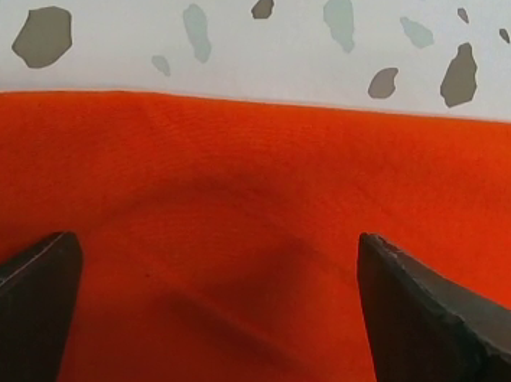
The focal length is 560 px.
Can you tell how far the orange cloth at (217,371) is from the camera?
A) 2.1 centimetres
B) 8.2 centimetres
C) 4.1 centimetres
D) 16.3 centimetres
D
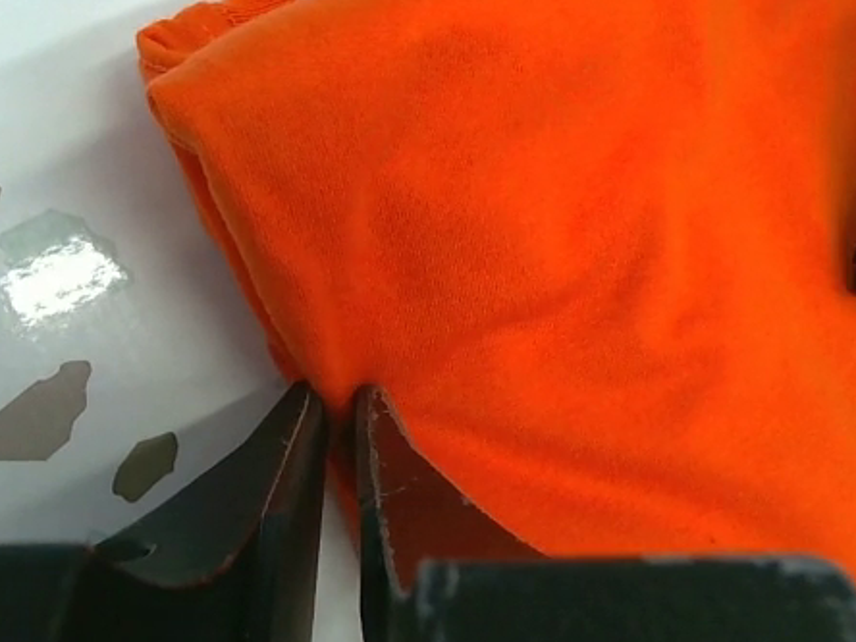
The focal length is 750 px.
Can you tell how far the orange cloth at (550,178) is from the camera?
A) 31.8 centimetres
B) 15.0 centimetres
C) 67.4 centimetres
B
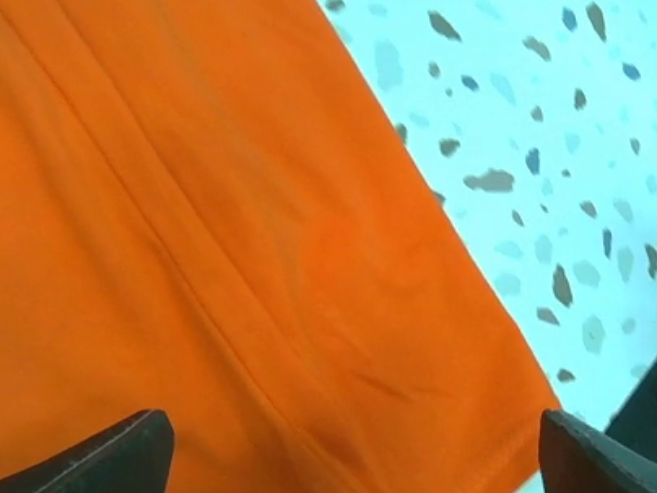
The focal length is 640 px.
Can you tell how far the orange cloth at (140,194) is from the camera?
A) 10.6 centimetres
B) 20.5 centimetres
B
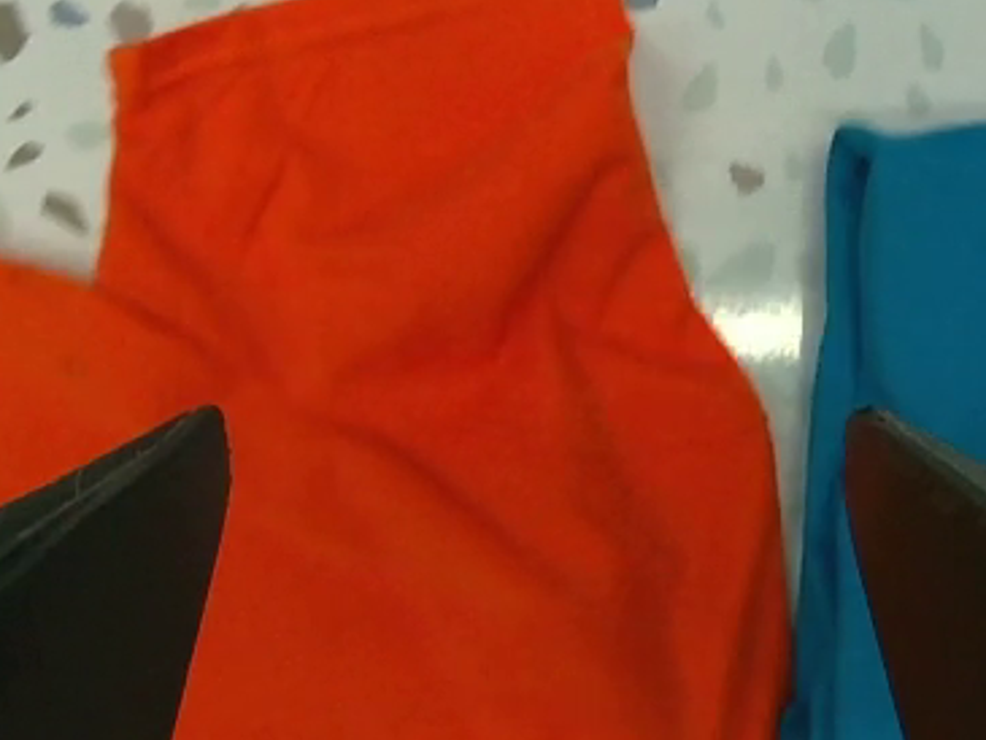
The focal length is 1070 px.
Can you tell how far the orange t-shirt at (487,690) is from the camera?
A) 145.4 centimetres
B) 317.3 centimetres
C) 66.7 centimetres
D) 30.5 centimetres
D
